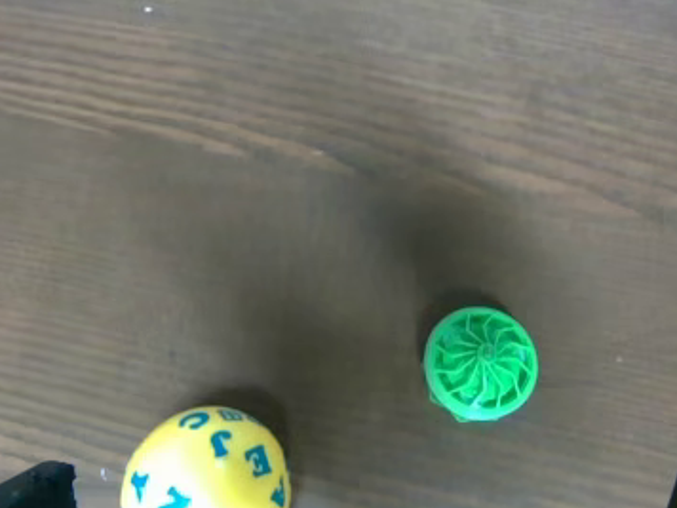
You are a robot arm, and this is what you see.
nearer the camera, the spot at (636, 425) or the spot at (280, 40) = spot at (636, 425)
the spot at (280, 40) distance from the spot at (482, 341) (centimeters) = 22.4
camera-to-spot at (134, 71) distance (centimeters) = 37.3
